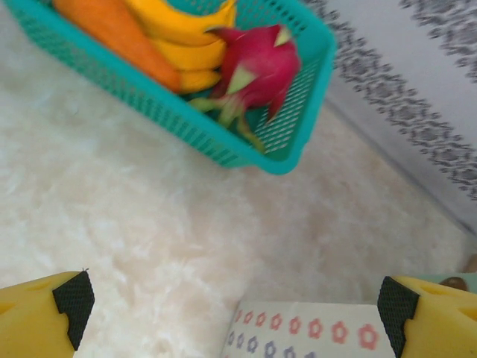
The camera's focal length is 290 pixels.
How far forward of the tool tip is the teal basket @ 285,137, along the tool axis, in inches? Roughly 10.0 in ahead of the tips.
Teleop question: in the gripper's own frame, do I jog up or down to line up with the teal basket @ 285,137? Shift down.
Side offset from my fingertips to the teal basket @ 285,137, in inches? Approximately 2.2 in right.
